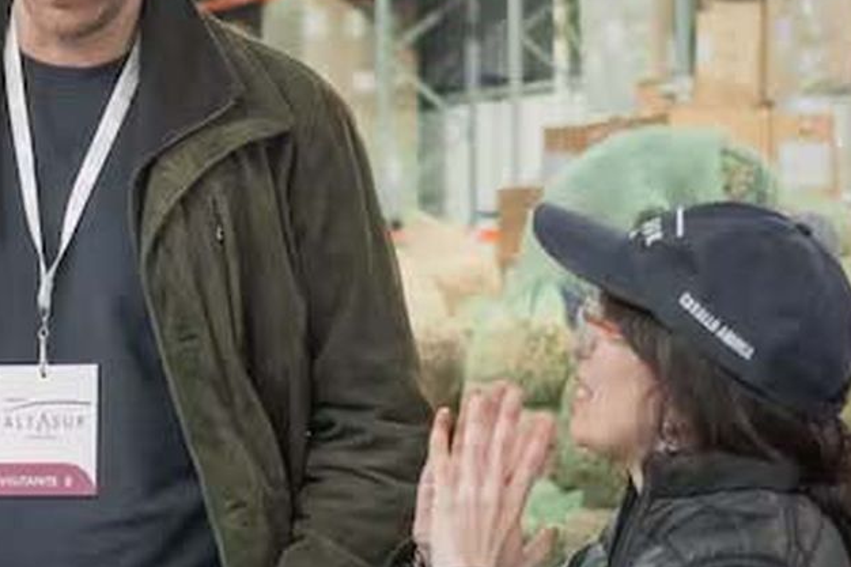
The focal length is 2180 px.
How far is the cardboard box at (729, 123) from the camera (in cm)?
727.0
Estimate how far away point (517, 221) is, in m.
6.824
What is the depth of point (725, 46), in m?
7.930
